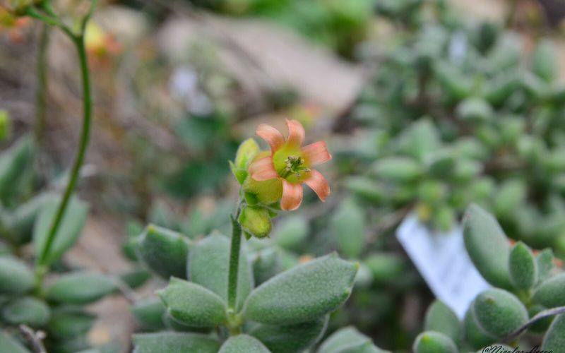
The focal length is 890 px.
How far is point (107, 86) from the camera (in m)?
0.547
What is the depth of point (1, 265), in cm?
29.1
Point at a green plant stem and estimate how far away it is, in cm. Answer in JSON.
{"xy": [78, 157], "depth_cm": 29.3}
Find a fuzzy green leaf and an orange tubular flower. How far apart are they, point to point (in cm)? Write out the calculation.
Fuzzy green leaf: pixel (302, 292), depth ≈ 24.3 cm
Orange tubular flower: pixel (291, 163), depth ≈ 23.7 cm
Offset in the image plane ≈ 3.5 cm
Depth offset = 24.3 − 23.7 = 0.6 cm
Total distance = √(offset in the image plane² + depth offset²) = √(3.5² + 0.6²) = 3.6 cm
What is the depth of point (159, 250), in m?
0.263
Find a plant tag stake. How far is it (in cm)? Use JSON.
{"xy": [442, 262], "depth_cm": 33.0}
